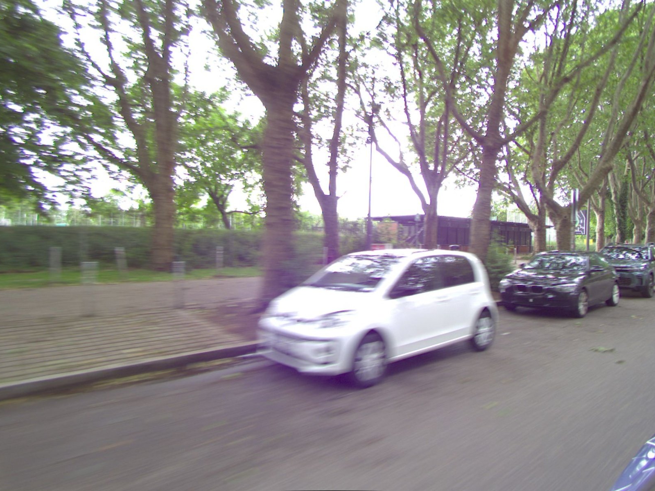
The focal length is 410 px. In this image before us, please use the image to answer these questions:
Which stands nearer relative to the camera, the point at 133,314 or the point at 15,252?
the point at 133,314

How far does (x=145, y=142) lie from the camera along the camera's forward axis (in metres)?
14.1

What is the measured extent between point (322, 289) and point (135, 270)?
398 inches

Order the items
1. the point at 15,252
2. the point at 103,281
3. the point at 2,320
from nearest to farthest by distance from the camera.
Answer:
1. the point at 2,320
2. the point at 103,281
3. the point at 15,252

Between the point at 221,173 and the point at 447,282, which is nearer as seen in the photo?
the point at 447,282

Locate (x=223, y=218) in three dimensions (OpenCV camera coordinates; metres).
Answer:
(-4.01, -1.00, 15.77)

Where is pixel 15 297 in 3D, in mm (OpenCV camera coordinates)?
(-6476, 1040, 8550)

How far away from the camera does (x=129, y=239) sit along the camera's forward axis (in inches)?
665

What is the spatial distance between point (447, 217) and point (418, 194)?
11.8 m

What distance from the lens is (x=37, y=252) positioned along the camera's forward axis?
1361cm

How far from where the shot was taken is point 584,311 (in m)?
8.89

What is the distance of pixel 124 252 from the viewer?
13.6 metres

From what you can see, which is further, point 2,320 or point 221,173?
point 221,173

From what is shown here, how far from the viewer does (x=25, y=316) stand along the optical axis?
688 cm

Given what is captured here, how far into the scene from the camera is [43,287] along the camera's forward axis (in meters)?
9.89

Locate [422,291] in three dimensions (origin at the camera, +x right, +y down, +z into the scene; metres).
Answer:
(1.18, 0.55, 5.06)

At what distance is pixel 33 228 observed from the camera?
15344 millimetres

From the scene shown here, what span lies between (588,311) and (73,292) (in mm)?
11600

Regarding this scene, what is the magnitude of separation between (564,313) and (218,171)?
705 inches

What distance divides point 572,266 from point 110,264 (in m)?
13.7

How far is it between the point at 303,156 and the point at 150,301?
37.6 ft

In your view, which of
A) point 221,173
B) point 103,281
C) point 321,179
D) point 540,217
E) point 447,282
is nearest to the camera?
point 447,282

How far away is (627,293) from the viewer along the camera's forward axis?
12.7 m
